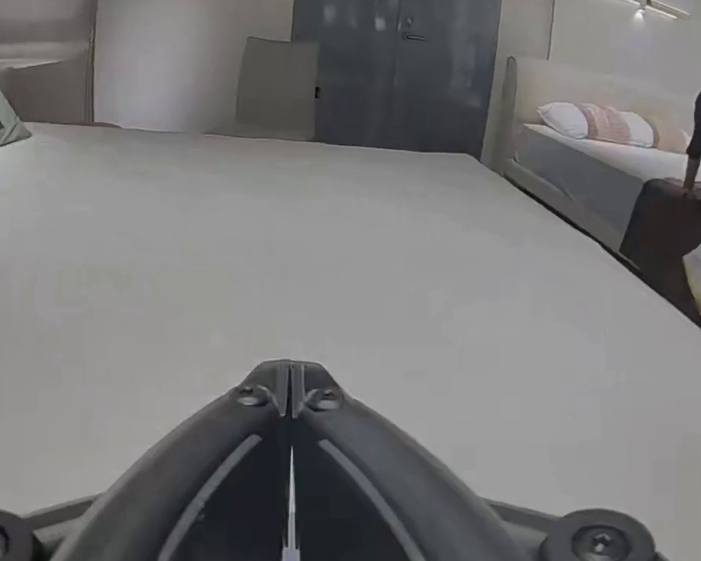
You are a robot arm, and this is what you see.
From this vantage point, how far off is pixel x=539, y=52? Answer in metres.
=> ~2.736m
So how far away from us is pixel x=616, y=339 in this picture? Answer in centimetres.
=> ~52.9cm
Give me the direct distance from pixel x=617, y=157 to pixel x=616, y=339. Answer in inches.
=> ~73.8in
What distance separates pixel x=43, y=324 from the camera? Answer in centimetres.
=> ~40.1cm
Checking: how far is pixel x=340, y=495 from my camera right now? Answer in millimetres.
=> ~81mm
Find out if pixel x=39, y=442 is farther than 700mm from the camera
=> no
